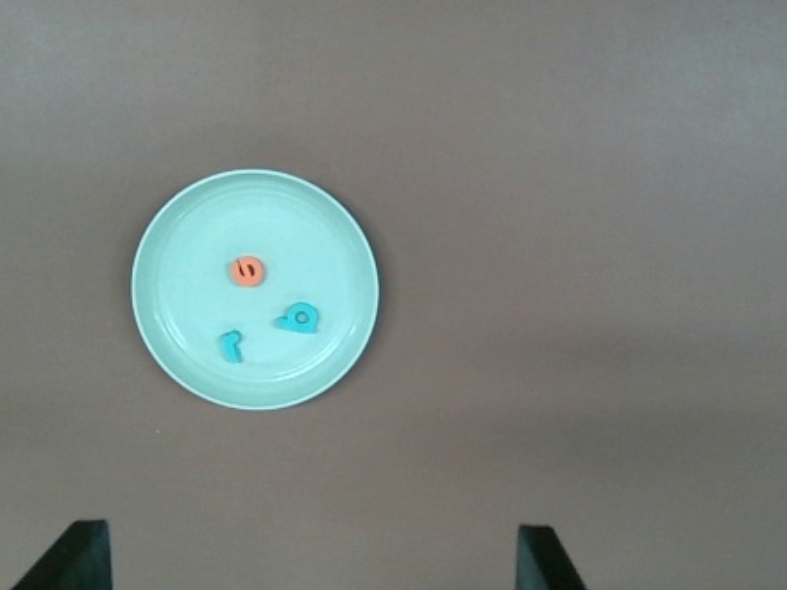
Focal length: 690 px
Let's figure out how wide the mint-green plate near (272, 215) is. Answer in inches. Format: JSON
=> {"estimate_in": 7.8}
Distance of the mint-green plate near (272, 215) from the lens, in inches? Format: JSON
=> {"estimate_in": 22.3}
